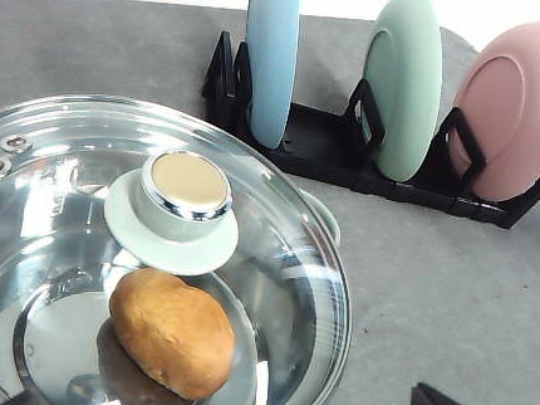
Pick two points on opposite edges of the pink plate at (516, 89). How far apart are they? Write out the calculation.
Physical size ≈ 17.0 cm
Edge pixels: (503, 32), (535, 180)
Size in the image = √((535 - 503)² + (180 - 32)²) = 151 px
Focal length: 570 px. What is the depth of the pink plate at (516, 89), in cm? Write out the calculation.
Distance from the camera = focal length × physical size / size in the image = 570 × 17.0 / 151 = 64.2 cm
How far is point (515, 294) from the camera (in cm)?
65.2
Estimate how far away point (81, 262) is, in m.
0.407
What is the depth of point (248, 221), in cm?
40.5
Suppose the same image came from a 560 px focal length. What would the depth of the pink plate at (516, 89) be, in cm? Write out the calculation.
Distance from the camera = focal length × physical size / size in the image = 560 × 17.0 / 151 = 63.0 cm
